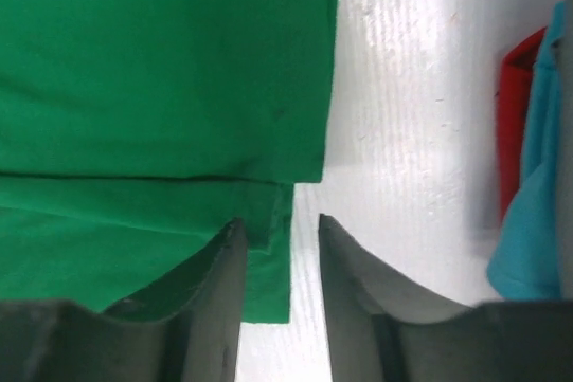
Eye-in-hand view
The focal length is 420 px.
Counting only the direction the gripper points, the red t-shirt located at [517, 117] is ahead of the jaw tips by 1.2 inches.
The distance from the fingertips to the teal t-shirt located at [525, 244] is 3.4 inches.
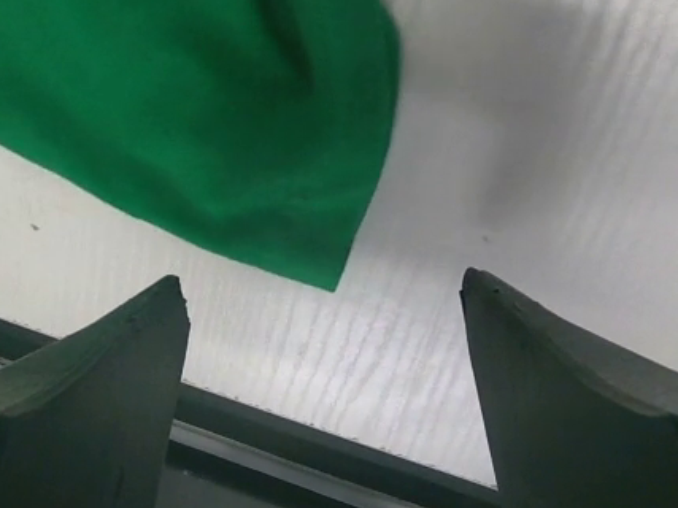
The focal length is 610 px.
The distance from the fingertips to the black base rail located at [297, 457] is 3.6 inches.
